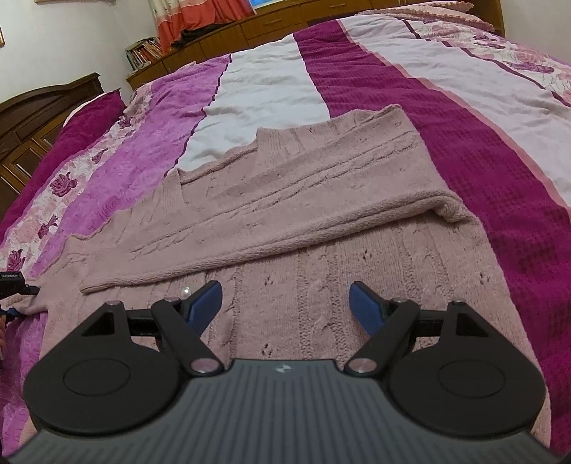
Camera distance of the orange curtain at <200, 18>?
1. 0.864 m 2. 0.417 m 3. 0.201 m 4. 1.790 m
4

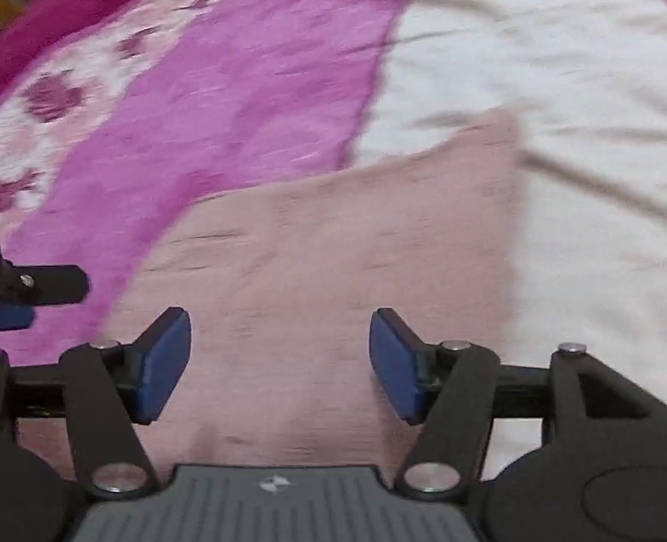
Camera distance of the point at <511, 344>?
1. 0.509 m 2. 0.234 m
2

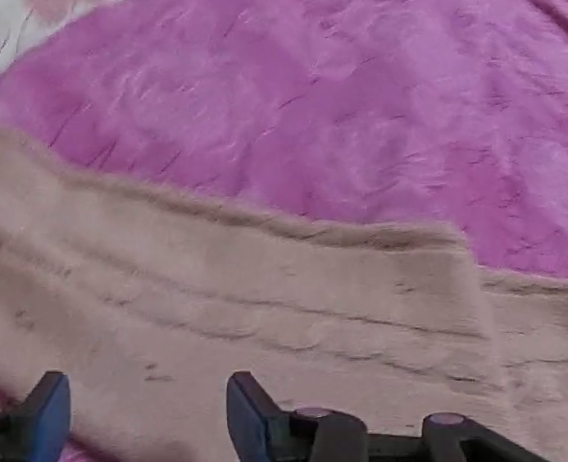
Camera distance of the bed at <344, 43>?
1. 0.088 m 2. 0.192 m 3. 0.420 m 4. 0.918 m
3

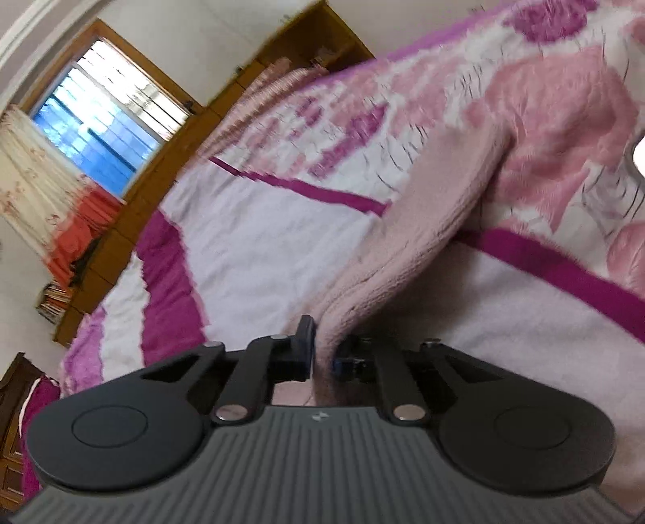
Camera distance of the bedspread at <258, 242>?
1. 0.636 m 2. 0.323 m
2

